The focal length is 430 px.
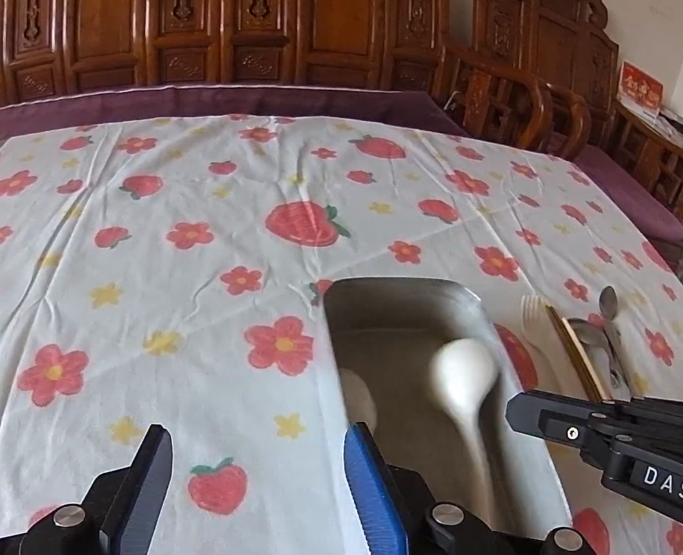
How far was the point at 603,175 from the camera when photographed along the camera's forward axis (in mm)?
1091

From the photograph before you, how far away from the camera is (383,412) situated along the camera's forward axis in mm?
277

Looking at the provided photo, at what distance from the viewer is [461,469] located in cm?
25.3

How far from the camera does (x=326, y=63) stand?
46.49 inches

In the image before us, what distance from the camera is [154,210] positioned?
1.332ft

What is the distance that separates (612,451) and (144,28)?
4.438 feet

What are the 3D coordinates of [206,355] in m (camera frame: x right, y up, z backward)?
(-0.095, -0.055, -0.286)

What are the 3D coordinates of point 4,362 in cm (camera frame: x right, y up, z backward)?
(-25.0, -5.8, -24.0)

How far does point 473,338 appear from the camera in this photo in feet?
1.002

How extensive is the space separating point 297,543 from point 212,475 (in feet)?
0.213

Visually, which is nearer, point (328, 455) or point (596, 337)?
point (328, 455)

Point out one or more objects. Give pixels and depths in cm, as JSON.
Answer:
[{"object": "carved wooden bench", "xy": [190, 10], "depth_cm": 101.3}, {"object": "blurred spoon", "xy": [463, 376], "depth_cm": 27.0}, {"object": "tray", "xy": [398, 286], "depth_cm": 30.5}]

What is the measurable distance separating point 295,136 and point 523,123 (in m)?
0.611

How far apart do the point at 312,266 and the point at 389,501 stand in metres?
0.305

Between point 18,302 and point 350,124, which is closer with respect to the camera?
point 18,302

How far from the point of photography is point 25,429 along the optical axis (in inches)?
8.18

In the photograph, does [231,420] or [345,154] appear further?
[345,154]

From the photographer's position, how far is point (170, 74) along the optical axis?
1.096 meters
